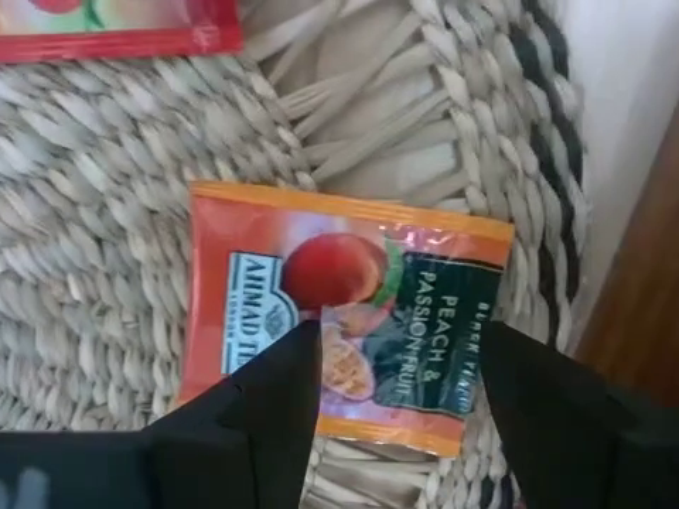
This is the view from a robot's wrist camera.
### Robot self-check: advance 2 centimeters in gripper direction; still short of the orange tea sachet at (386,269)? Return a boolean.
False

